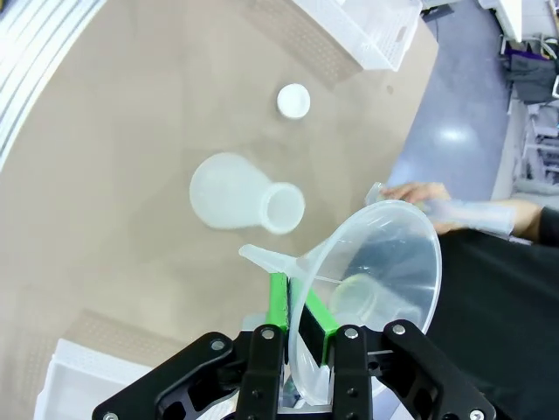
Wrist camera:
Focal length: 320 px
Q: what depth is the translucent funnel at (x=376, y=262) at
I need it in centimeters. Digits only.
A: 18.8
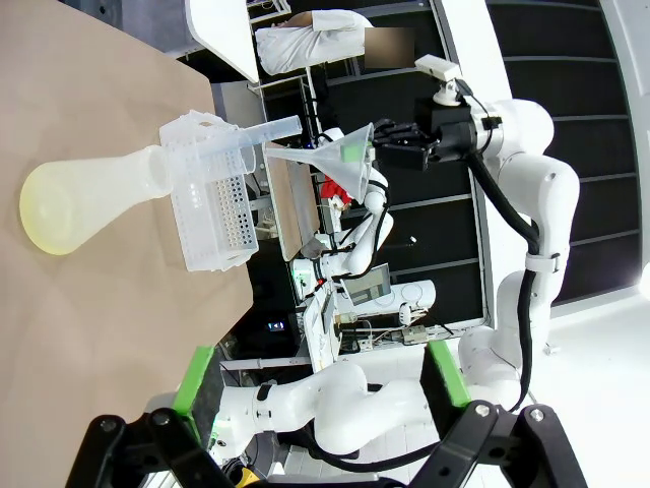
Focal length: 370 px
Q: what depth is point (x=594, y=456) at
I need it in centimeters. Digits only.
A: 199.9
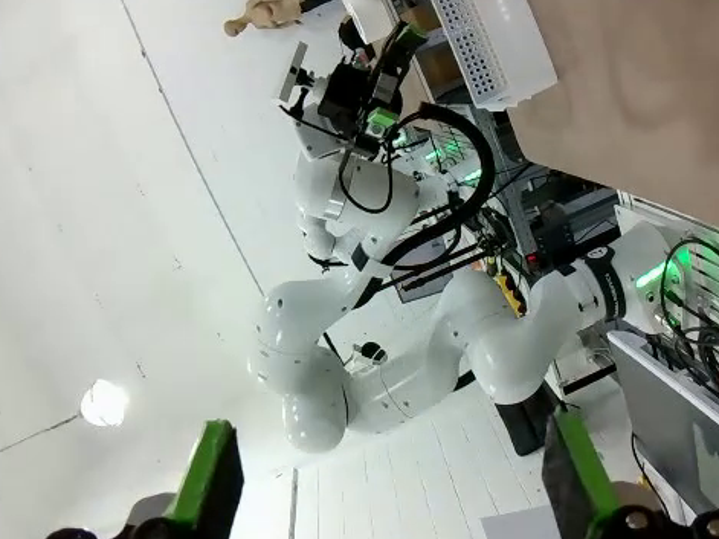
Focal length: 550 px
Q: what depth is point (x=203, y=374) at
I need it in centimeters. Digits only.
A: 488.7
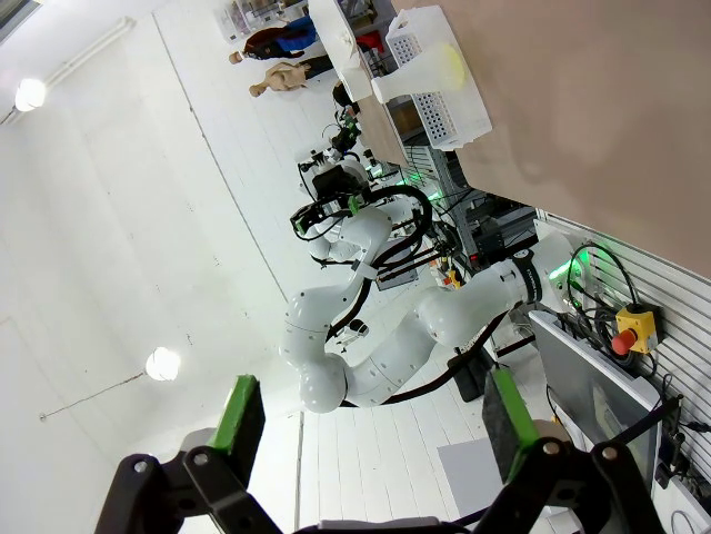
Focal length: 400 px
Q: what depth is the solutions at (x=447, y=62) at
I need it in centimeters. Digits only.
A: 65.5
